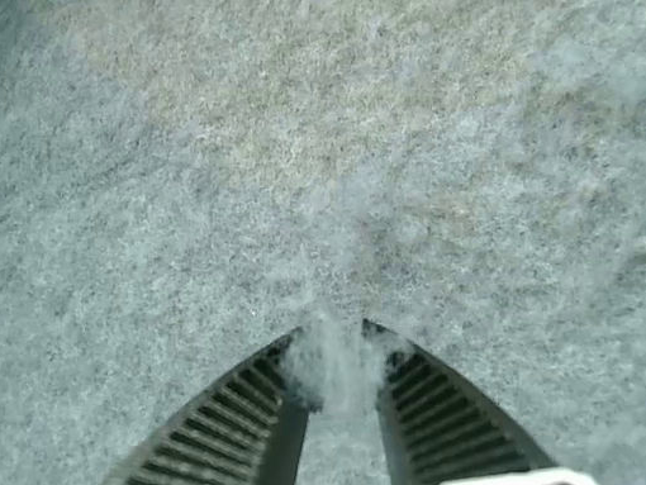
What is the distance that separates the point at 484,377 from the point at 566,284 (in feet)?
0.103

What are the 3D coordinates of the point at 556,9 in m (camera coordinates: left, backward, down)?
(-0.065, -0.157, -0.065)

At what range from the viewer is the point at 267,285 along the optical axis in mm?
183

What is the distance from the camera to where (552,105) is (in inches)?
5.97

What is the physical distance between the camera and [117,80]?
24.3 cm

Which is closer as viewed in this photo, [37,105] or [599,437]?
[599,437]

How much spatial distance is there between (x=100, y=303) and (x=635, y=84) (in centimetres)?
18.9

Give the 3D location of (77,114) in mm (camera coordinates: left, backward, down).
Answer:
(104, -251, -55)

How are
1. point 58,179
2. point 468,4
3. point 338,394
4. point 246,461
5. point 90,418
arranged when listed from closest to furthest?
point 246,461
point 338,394
point 468,4
point 90,418
point 58,179

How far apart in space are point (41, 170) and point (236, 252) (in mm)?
117

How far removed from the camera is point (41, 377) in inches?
8.83

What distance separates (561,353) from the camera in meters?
0.137

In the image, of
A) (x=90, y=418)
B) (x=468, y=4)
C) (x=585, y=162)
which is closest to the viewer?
(x=585, y=162)

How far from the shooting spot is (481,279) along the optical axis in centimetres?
15.0

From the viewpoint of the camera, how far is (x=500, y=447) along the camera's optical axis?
86mm

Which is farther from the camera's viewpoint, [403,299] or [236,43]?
[236,43]

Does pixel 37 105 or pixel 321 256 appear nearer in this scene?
pixel 321 256

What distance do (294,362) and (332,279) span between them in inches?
2.21

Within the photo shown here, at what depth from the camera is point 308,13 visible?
201mm

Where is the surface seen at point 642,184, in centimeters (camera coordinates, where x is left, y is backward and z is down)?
(-7.8, -13.7, -1.4)

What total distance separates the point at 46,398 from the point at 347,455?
12.7cm

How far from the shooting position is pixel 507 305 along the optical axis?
14.6 cm

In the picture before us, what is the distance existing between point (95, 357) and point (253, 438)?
137 mm
